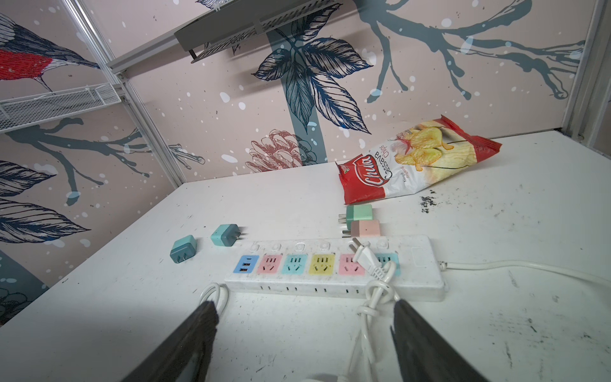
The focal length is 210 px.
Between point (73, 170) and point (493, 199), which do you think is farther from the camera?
point (73, 170)

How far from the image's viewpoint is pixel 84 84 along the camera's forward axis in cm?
65.3

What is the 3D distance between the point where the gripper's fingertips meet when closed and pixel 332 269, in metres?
0.21

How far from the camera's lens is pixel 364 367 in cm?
22.0

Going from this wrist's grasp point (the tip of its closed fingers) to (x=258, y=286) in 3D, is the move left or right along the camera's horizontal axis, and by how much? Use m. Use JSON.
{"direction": "left", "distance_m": 0.066}

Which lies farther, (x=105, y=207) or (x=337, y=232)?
(x=105, y=207)

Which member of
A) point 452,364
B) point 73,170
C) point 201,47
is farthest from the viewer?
point 73,170

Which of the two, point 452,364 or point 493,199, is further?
point 493,199

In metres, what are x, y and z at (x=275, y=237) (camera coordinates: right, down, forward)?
(-0.058, 0.094, 0.429)

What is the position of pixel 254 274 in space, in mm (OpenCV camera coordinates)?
(-75, 122, 322)

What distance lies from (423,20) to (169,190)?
38.41 inches

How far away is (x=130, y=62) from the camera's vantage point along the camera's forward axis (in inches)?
26.61

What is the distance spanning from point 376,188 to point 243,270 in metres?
0.28

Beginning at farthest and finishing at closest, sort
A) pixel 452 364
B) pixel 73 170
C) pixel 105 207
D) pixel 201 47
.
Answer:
pixel 105 207 > pixel 73 170 > pixel 201 47 > pixel 452 364

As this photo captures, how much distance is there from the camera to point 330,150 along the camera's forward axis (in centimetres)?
67.8

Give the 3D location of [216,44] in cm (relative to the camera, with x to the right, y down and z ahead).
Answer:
(-19.6, -29.8, 47.6)

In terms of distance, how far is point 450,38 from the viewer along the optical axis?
473 millimetres

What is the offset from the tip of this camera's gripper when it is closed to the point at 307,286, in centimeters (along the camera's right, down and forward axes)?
(0.6, 7.5, 19.5)

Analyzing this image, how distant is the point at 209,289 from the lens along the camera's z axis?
0.36 m

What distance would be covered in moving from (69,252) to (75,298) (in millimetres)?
235

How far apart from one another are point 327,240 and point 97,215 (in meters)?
0.74

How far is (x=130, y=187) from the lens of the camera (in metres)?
0.75

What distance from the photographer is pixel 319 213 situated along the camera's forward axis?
0.45 m

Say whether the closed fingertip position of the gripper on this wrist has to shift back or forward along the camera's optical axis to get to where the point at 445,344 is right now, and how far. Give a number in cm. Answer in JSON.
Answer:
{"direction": "back", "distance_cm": 2.6}

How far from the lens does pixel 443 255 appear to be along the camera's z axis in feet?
0.98

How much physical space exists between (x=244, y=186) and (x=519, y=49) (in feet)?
2.38

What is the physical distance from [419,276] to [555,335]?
0.12 meters
